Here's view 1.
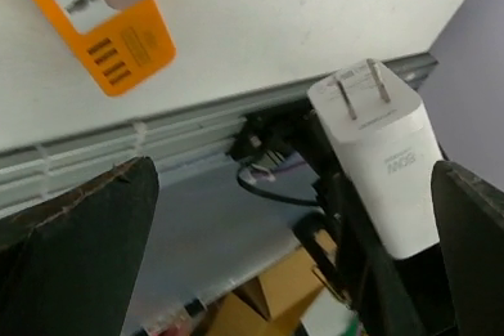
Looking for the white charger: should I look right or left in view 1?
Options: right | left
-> right
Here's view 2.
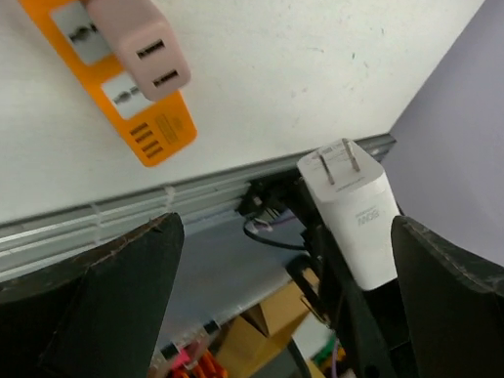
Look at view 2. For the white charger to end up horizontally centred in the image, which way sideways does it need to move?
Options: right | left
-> left
